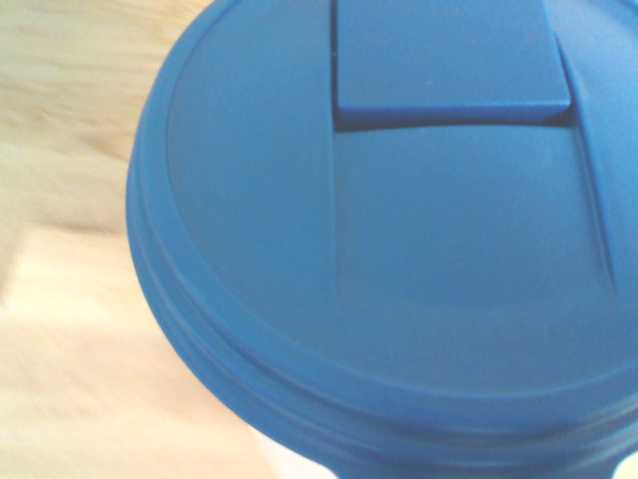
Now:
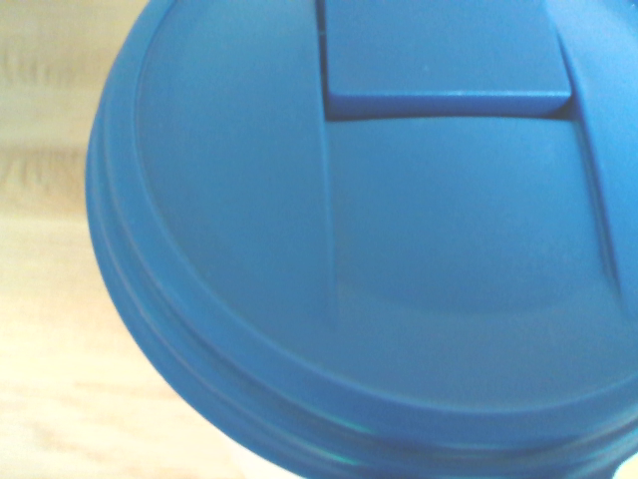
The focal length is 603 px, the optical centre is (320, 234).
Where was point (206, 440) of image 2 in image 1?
out of view
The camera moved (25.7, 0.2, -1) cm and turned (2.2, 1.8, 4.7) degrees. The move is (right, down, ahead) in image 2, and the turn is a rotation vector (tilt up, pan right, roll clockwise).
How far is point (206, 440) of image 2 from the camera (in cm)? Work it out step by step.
Same point in image 1: out of view, so can't triangulate
Depth ≈ 35.5 cm
